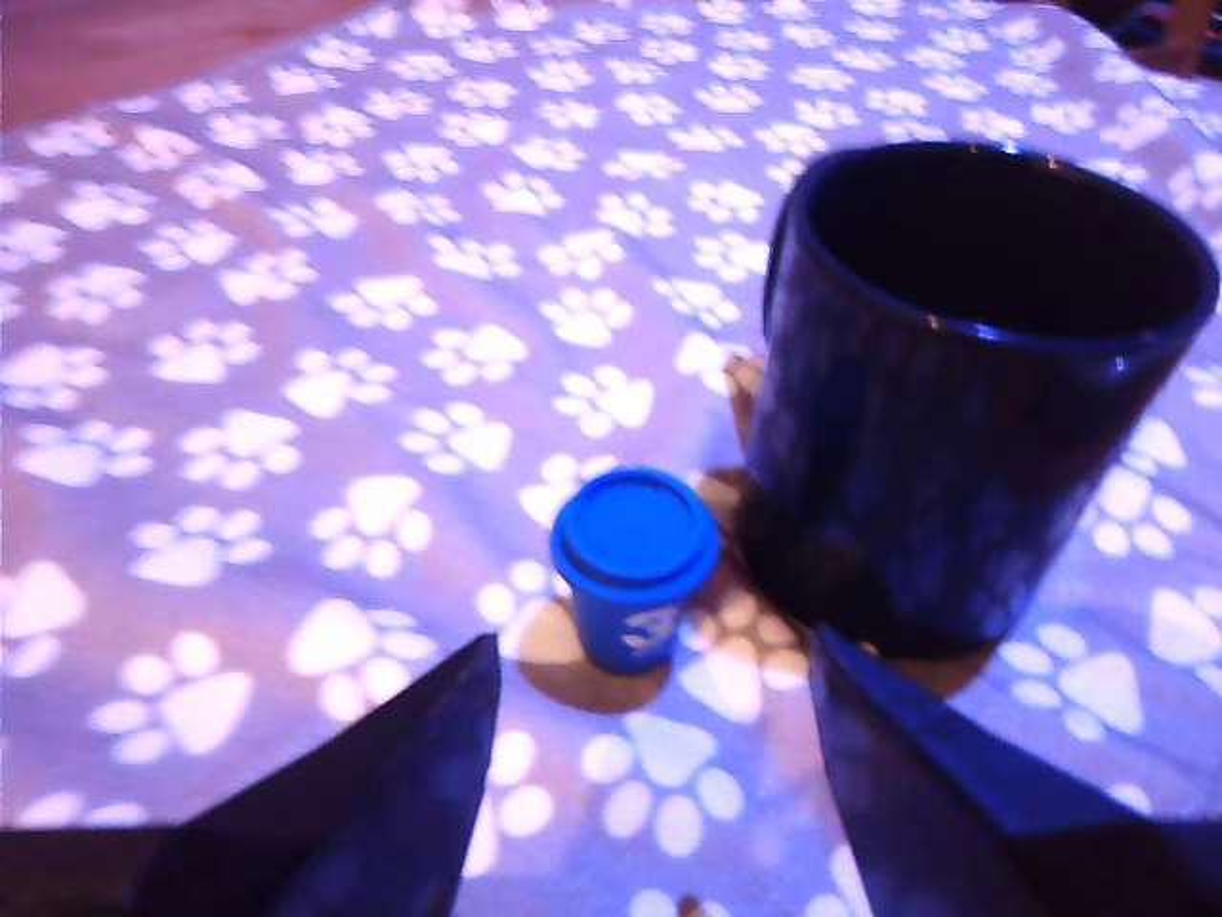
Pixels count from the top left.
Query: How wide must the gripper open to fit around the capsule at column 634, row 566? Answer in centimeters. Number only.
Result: 3.3
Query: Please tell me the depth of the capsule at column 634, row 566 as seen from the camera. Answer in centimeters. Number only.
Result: 17.3
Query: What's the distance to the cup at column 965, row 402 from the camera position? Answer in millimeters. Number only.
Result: 157
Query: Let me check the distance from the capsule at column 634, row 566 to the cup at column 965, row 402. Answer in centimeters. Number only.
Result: 6.9
